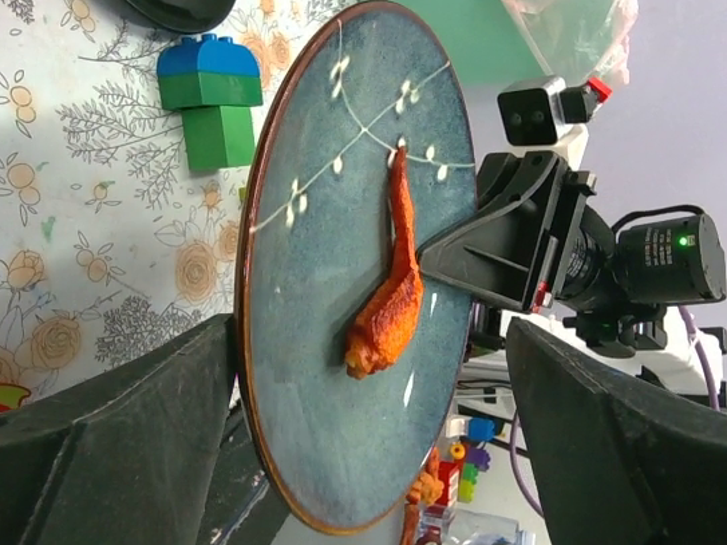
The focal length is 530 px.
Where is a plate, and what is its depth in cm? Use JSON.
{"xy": [344, 443], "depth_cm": 20.9}
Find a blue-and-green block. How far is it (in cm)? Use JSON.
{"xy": [220, 131], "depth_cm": 32.8}
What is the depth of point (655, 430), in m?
0.071
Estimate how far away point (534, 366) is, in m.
0.123
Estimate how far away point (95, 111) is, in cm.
27.7
